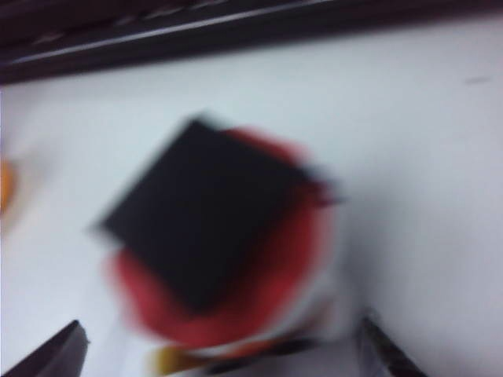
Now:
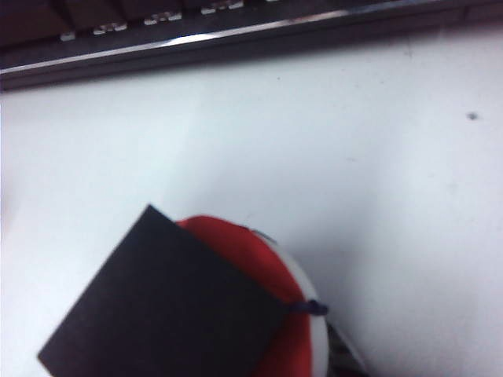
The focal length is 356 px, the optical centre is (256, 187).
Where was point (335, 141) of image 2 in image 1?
[329, 93]
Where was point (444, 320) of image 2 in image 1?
[426, 230]
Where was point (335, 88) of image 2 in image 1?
[330, 51]
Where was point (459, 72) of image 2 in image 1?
[435, 34]
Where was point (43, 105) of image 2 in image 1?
[66, 79]
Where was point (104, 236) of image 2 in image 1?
[117, 183]
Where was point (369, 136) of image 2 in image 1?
[359, 87]
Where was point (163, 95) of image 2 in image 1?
[177, 65]
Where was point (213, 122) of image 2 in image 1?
[221, 84]
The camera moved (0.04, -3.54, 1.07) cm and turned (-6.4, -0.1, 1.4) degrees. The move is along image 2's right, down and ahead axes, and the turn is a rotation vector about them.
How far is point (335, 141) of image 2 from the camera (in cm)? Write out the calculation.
Match in image 1: (329, 93)
Lens distortion: small
Corrected for the turn = (329, 93) rotated by (6.4, 0.1, -1.4) degrees = (329, 47)
Shift in y = 47 - 141 = -94 px
Pixels from centre = 47 - 187 = -140 px
Depth = (focal length × move down - pixels from centre × move ahead) / shift = (356 × (-3.54) - (-140) × 1.07) / (-94) = (-1260.24 - (-149.8)) / (-94) = -1110.44 / (-94) = 11.8 cm
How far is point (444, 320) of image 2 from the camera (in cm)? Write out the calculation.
Match in image 1: (426, 230)
Lens distortion: small
Corrected for the turn = (426, 230) rotated by (6.4, 0.1, -1.4) degrees = (426, 186)
Shift in y = 186 - 320 = -134 px
Pixels from centre = 186 - 187 = -1 px
Depth = (focal length × move down - pixels from centre × move ahead) / shift = (356 × (-3.54) - (-1) × 1.07) / (-134) = (-1260.24 - (-1.07)) / (-134) = -1259.17 / (-134) = 9.4 cm
